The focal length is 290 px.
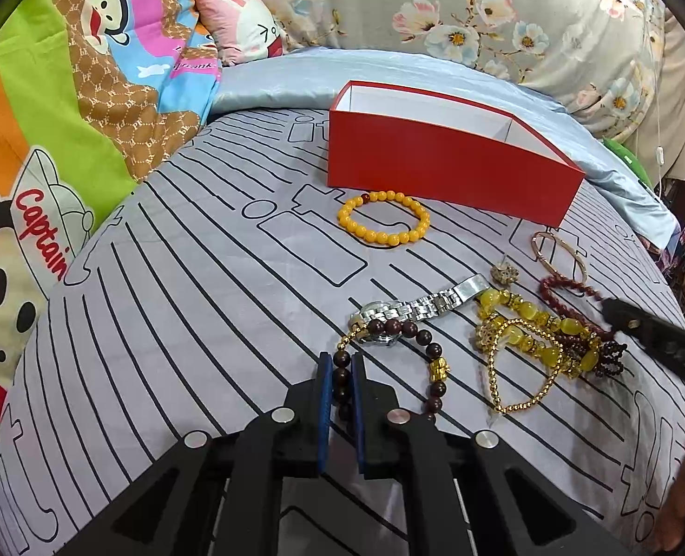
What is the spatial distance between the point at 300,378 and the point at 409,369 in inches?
2.01

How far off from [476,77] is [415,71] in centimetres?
32.9

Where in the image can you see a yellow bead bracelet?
(384, 217)

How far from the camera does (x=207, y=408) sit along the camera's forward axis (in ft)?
0.35

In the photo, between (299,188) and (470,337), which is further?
(299,188)

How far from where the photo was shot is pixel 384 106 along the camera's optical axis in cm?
32.1

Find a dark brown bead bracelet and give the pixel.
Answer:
(412,332)

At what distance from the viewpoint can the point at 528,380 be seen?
0.12m

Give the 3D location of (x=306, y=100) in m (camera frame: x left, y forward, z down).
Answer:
(0.052, 0.366, -0.266)

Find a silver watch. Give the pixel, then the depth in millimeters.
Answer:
(414, 307), 149 millimeters

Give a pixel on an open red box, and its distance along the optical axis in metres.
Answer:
(447, 163), 0.196 metres

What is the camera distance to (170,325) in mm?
133

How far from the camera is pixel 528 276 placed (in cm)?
17.5

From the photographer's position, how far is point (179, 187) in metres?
0.22

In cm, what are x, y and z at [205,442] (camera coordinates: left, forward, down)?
(3.7, 6.1, 4.4)

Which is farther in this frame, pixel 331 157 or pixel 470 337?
pixel 331 157

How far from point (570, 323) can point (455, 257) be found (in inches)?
3.53

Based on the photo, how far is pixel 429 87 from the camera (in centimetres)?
48.2

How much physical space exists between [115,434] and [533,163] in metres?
0.32

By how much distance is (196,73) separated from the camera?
37.8 centimetres

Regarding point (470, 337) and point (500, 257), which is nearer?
point (470, 337)

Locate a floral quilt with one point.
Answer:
(502, 26)
